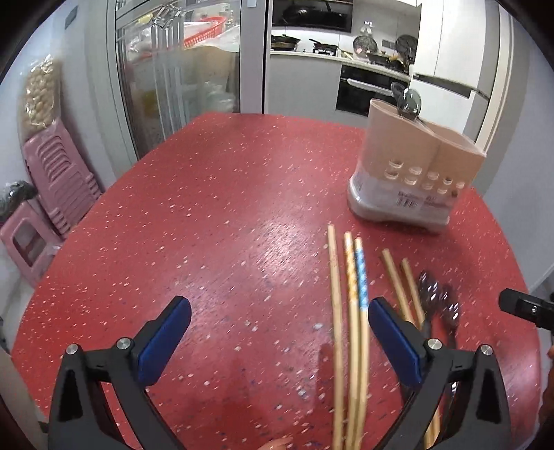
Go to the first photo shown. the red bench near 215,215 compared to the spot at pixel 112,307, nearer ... the spot at pixel 112,307
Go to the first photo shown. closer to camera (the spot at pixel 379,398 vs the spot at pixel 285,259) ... the spot at pixel 379,398
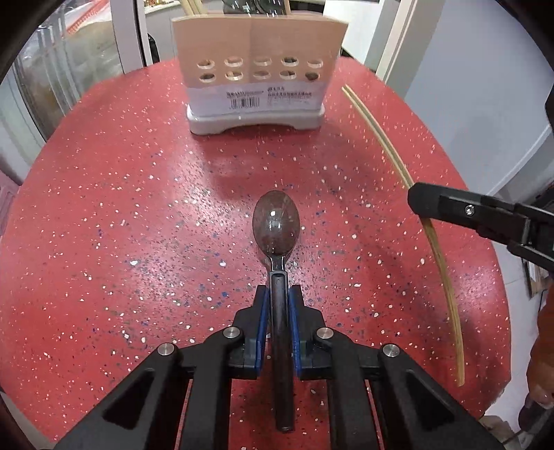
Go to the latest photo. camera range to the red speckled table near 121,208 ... 15.7cm
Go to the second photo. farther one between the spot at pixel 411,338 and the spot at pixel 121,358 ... the spot at pixel 411,338
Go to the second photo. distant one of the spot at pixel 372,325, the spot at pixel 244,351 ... the spot at pixel 372,325
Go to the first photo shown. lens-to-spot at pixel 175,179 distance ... 29.6cm
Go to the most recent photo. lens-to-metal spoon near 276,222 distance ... 13.6cm
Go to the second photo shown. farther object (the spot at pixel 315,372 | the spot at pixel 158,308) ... the spot at pixel 158,308
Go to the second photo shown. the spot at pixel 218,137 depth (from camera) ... 20.5cm
